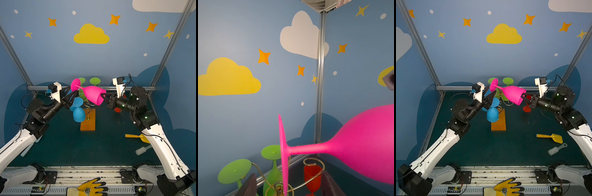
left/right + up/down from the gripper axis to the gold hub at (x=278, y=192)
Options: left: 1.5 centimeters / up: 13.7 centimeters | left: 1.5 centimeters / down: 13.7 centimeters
left: 1.5 centimeters / down: 13.7 centimeters
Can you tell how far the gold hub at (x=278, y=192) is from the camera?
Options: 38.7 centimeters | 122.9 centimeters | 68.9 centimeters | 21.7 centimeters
21.7 centimeters
